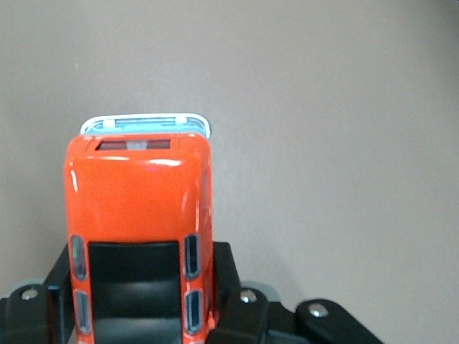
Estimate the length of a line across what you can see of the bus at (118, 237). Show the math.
Real size ≈ 4.4 cm
Endpoints: (68, 239), (211, 236)
Size in the image = √((211 − 68)² + (239 − 236)²) = 143 px
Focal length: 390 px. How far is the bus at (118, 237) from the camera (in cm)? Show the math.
Distance = focal length × real size ÷ size in the image = 390 × 4.4 ÷ 143 = 12.0 cm
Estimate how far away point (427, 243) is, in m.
0.301
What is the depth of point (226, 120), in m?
0.312
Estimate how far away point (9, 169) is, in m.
0.303
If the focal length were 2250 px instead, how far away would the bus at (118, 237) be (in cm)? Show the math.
Distance = focal length × real size ÷ size in the image = 2250 × 4.4 ÷ 143 = 69.2 cm
